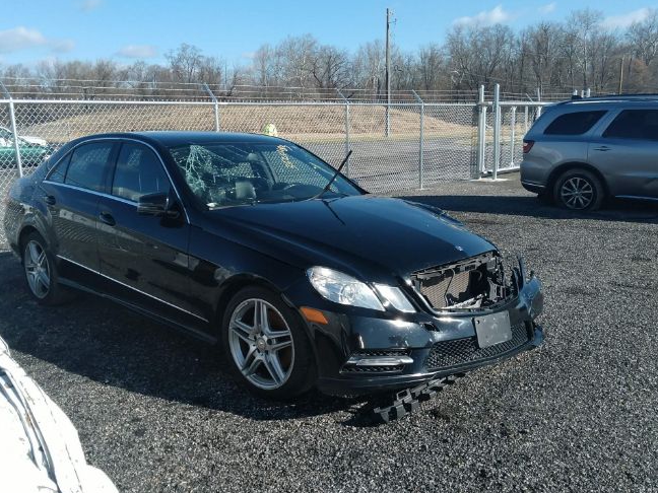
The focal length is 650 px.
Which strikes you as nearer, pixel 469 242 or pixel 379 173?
pixel 469 242

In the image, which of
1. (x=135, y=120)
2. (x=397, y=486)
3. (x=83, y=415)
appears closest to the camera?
(x=397, y=486)

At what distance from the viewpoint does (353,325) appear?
342 cm

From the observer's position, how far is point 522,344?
3.95 m

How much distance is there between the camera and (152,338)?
4942 millimetres

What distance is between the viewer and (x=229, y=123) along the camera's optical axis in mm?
16182

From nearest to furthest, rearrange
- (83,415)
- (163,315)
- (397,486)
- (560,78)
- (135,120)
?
(397,486)
(83,415)
(163,315)
(135,120)
(560,78)

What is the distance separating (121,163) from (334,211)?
1756 millimetres

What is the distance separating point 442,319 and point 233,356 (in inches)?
50.6

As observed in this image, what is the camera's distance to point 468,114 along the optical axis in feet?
50.9

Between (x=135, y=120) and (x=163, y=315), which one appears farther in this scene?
(x=135, y=120)

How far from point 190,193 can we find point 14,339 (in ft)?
6.28

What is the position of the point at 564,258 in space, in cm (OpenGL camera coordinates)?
(269, -14, -749)

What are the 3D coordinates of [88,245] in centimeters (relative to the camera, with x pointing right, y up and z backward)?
(-184, 0, -502)

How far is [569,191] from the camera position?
1076 centimetres

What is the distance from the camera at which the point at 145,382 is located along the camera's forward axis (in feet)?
13.6

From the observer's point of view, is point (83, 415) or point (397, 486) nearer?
point (397, 486)

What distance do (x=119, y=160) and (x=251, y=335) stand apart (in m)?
2.00

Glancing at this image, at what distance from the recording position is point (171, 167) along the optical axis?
4557mm

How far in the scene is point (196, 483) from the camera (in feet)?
9.91

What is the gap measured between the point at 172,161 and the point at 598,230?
259 inches

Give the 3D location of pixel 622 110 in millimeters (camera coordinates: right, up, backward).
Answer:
(4600, 2133, -10324)

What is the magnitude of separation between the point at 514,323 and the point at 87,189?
3379 mm
